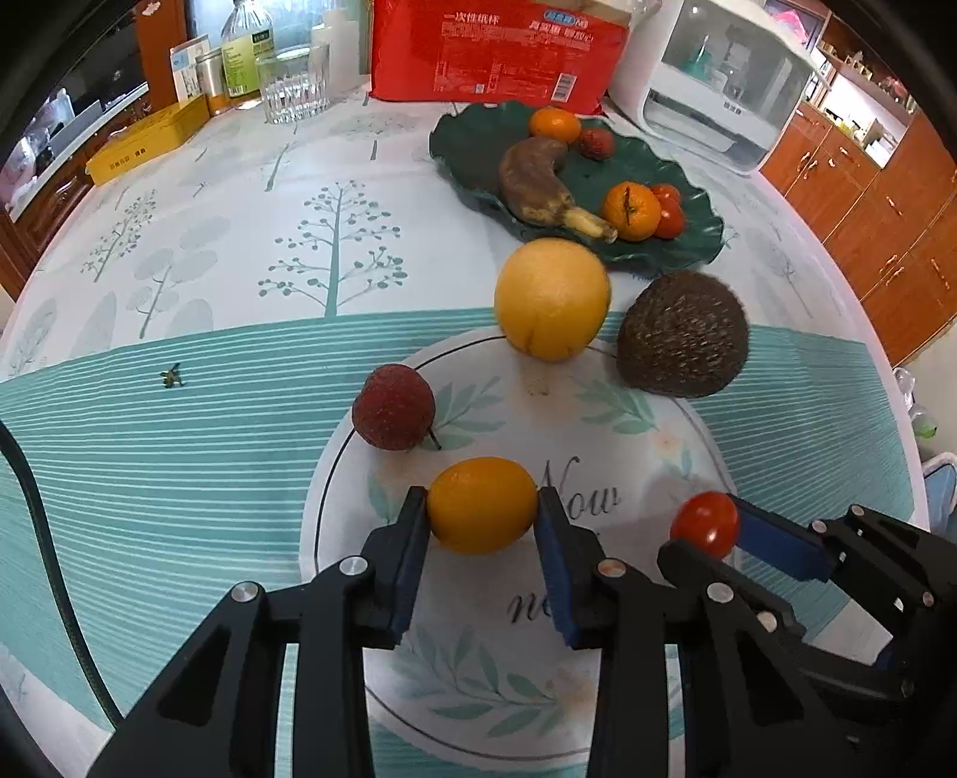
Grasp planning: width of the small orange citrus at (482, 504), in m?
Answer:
0.034 m.
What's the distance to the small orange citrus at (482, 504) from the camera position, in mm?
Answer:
105 mm.
